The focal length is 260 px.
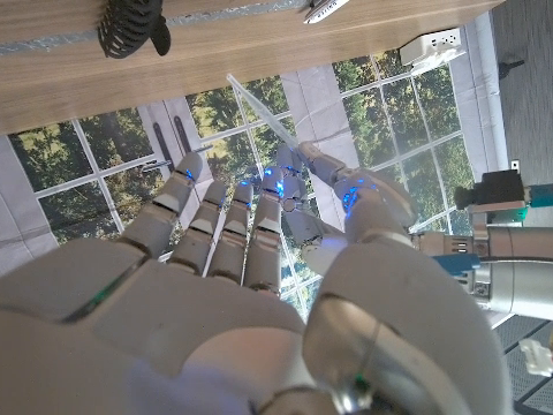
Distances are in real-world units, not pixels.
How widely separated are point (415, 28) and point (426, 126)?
0.856 ft

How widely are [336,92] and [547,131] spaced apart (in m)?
1.60

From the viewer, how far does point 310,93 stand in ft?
2.15

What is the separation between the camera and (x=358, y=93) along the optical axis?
702 millimetres

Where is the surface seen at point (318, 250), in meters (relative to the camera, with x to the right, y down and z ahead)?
(0.038, 0.037, 0.236)

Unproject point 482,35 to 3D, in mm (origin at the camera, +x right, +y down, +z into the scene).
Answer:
(562, -435, 749)

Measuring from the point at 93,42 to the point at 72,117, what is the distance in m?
0.25

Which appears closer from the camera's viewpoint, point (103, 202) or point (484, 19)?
point (103, 202)

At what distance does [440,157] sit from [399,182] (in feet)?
0.54

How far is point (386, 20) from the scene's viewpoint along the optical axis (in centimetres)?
51.0

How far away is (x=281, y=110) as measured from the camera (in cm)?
63.3

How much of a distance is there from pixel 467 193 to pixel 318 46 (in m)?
0.44

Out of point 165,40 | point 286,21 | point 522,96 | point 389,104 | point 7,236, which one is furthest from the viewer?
point 522,96

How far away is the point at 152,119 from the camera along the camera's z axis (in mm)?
536

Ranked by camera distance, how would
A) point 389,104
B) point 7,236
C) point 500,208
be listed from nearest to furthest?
point 500,208
point 7,236
point 389,104

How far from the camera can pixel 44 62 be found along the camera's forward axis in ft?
0.97

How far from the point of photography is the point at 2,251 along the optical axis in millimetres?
465

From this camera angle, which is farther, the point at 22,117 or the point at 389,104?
the point at 389,104

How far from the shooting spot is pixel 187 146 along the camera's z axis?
1.844 feet

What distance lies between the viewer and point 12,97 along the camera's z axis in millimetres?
343

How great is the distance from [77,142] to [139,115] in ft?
0.42

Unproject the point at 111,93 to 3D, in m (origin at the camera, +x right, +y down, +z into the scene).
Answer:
(-0.282, -0.178, 0.432)

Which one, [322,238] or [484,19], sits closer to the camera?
[322,238]
